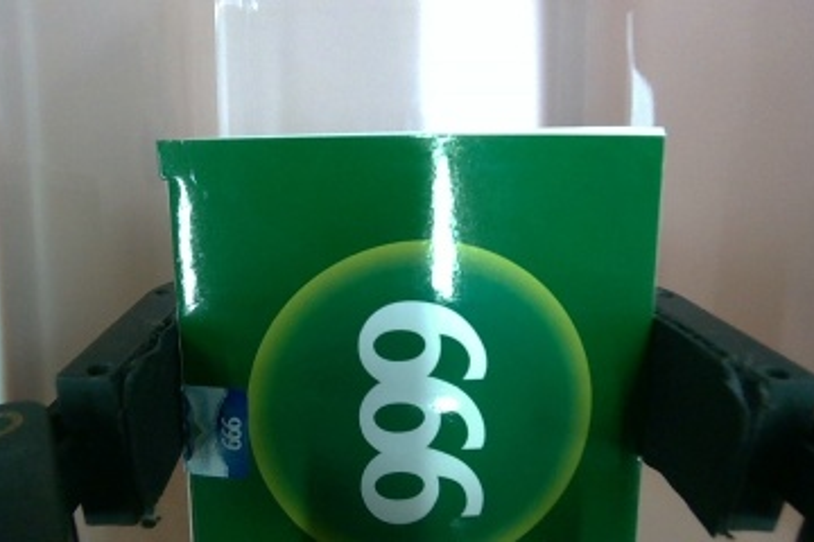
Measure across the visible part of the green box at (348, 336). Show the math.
Real size ≈ 7.0 cm
Opposite edges: (182, 336), (645, 336)
Apparent size = 645 − 182 = 463 px
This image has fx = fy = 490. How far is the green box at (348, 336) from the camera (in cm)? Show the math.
Distance = focal length × real size / apparent size = 490 × 7.0 / 463 = 7.4 cm
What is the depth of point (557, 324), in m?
0.071
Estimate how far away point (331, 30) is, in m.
0.192
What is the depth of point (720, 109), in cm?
20.1
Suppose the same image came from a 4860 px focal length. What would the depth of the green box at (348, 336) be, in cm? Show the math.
Distance = focal length × real size / apparent size = 4860 × 7.0 / 463 = 73.5 cm
